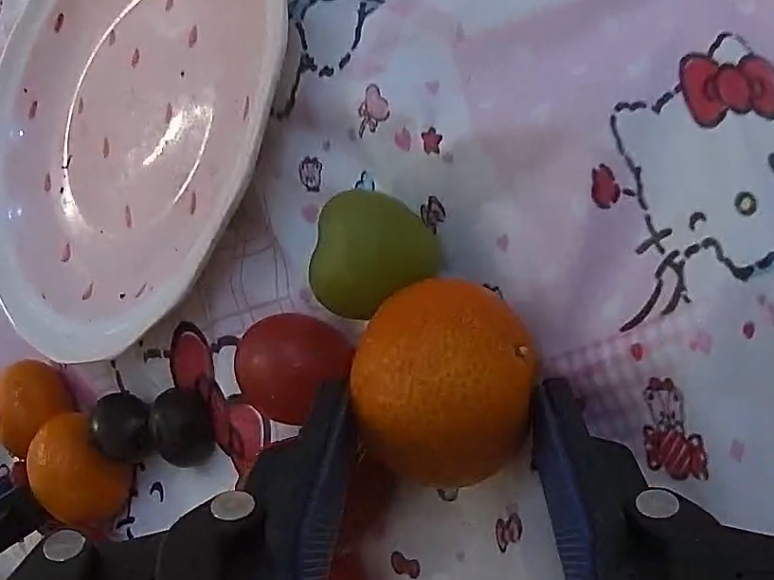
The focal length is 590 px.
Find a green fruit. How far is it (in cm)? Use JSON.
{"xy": [369, 253], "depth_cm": 13.1}
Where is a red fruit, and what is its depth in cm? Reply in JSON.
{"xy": [291, 367], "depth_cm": 13.7}
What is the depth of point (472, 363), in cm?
10.9
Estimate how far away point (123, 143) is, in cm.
21.2
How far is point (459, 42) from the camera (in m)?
0.145
